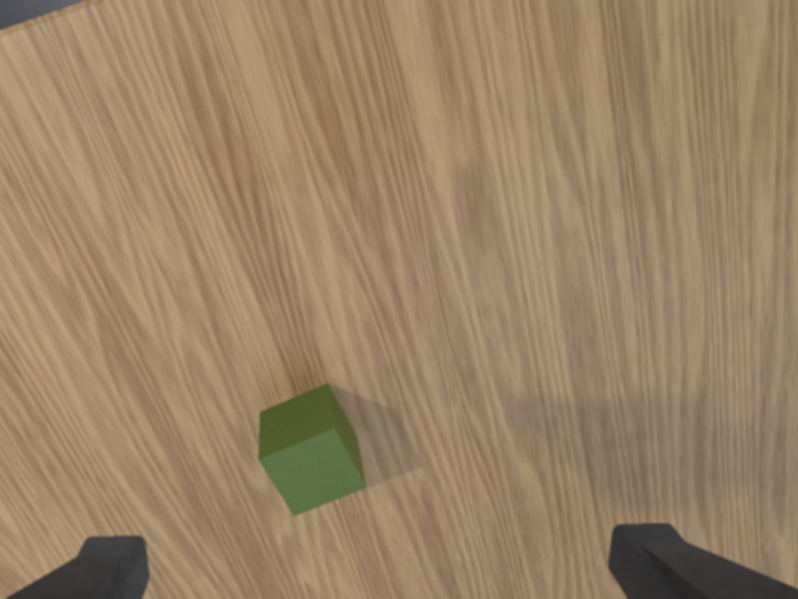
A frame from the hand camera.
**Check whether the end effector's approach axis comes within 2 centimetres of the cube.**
No

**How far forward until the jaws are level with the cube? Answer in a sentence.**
Ignoring sideways offset, the cube is ahead of the fingertips along the gripper's axis by 10.9 centimetres.

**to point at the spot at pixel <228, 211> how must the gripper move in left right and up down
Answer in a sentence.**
To aim the arm at the spot at pixel <228, 211>, jog it 4.2 centimetres to the left and 4.2 centimetres up.

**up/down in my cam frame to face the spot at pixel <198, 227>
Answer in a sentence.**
To be aimed dead at the spot at pixel <198, 227>, I should move in my camera view up.

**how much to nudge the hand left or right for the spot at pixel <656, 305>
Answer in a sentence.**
Seen from the wrist camera, the spot at pixel <656, 305> is offset from the fingertips by 12.1 centimetres to the right.

